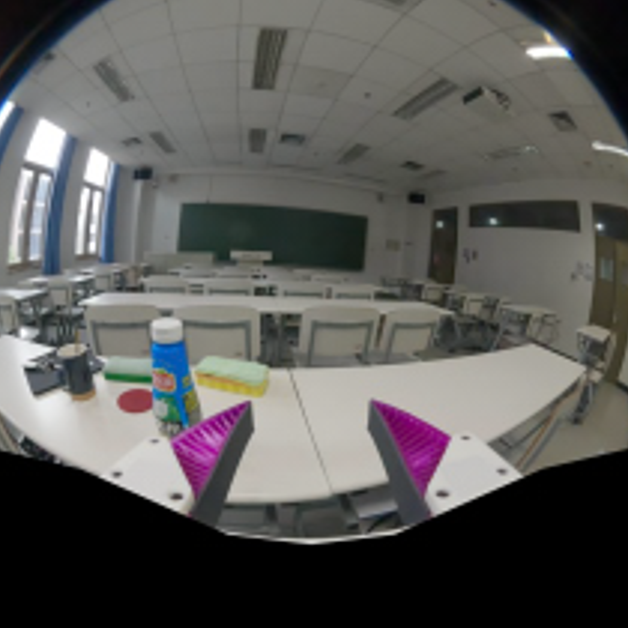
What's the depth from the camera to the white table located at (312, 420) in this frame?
46.4cm
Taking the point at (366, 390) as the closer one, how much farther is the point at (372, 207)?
593.9cm
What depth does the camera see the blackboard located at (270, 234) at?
591.8cm
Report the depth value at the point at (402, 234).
694.9cm
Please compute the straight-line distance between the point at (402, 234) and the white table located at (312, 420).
737.8cm
